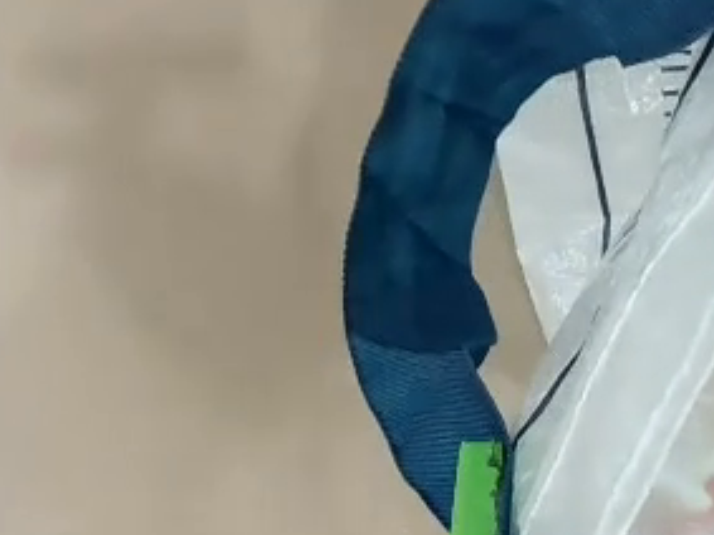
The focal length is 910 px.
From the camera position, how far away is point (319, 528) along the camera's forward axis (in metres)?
0.411

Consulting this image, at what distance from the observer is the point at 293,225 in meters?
0.386

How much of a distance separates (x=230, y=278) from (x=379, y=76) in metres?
0.106

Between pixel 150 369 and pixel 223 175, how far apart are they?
0.296 feet

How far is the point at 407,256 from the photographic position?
0.493 ft

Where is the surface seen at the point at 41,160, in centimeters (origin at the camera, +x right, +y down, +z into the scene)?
(-13.6, -4.4, 37.4)

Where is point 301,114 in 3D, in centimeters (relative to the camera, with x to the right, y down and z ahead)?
(-2.4, -6.3, 37.8)

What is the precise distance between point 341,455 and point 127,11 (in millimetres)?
213

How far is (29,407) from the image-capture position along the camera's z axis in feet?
1.287

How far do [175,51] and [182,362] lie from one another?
13.1cm

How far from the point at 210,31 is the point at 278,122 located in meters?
0.048

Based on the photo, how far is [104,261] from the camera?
0.383m

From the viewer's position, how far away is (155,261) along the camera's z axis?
38.5 cm

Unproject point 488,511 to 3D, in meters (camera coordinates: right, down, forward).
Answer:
(0.016, 0.032, 0.115)

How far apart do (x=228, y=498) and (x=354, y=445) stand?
63 millimetres

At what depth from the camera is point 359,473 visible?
40.7 cm

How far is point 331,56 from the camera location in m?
0.375

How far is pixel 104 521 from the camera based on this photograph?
15.89 inches
